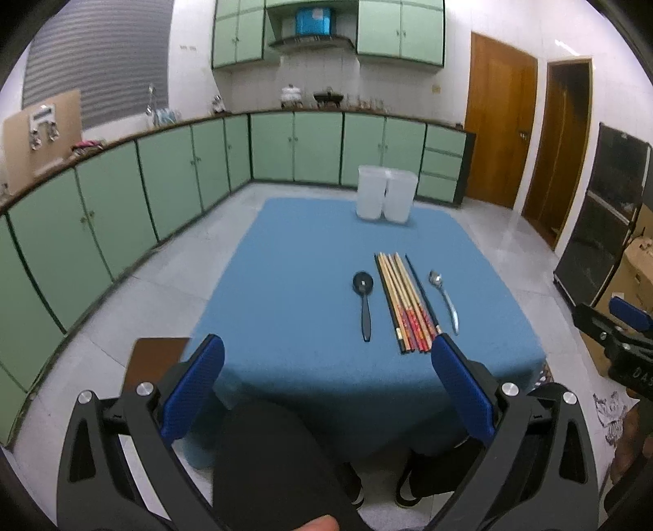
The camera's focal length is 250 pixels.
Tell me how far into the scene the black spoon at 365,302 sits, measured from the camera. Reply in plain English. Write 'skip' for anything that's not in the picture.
The black spoon at 365,302 sits about 1.3 feet away.

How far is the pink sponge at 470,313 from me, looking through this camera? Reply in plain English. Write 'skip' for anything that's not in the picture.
skip

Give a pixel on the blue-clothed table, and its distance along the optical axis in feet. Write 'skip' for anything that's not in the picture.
294,286, 1.4 feet

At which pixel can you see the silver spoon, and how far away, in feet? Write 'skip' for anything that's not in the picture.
445,298, 1.3 feet

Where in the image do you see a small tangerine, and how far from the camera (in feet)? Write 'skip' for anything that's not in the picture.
skip

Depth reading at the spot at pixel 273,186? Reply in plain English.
The spot at pixel 273,186 sits about 7.9 feet away.

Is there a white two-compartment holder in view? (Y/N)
Y

